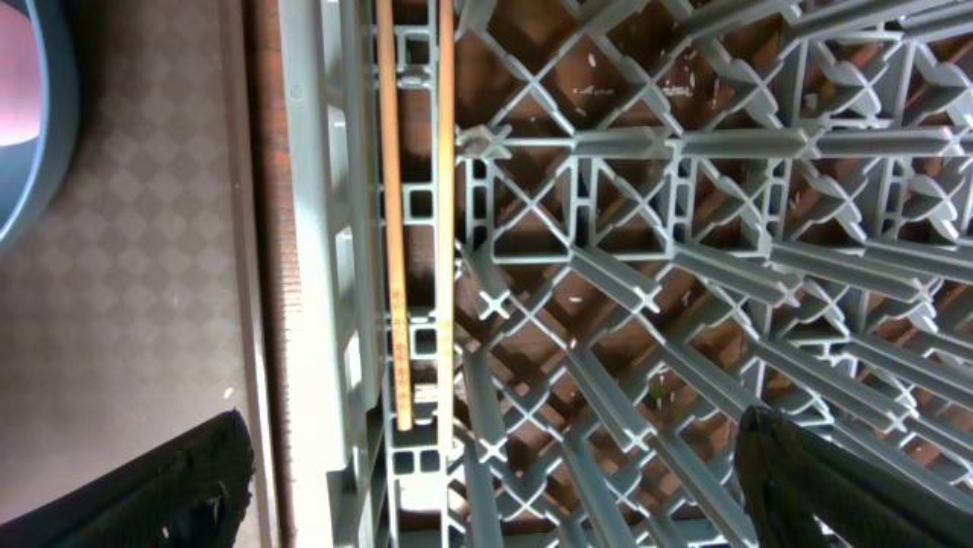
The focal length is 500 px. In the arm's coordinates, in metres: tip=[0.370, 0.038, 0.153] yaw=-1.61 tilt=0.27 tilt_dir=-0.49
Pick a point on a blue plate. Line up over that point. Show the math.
Blue plate: at (35, 160)
Going straight down, the gripper lands at: (448, 295)
Offset right in the picture ≈ -0.148 m
Offset up in the picture ≈ 0.058 m
Picture right, in the arm's axes = (cos(yaw), sin(yaw)) = (cos(-1.61), sin(-1.61)) = (-0.039, -0.999)
Picture up, in the arm's axes = (-sin(yaw), cos(yaw)) = (0.999, -0.039)
Move = offset right × picture right + offset up × picture up = -0.148 × (-0.039, -0.999) + 0.058 × (0.999, -0.039) = (0.064, 0.146) m
New position = tip + move = (0.370, 0.038) + (0.064, 0.146) = (0.434, 0.184) m
Length of the move = √(0.064² + 0.146²) = 0.159 m
Already lined up (within 0.02 m)? 0.159 ≥ 0.02, so no
